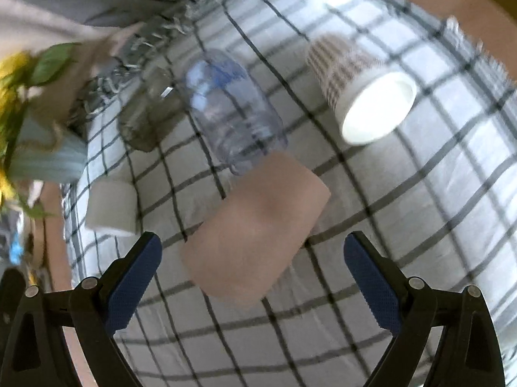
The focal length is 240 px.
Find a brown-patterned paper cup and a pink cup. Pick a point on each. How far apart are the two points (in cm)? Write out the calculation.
Brown-patterned paper cup: pixel (362, 94), depth ≈ 14.1 cm
Pink cup: pixel (255, 230), depth ≈ 14.8 cm
Difference in the image plane ≈ 11.5 cm
Depth difference = 14.8 - 14.1 = 0.7 cm
Straight-line distance = sqrt(difference in the image plane^2 + depth difference^2) = sqrt(11.5^2 + 0.7^2) = 11.5 cm
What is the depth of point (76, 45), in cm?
28.6
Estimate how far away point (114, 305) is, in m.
0.06
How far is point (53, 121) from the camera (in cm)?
30.0
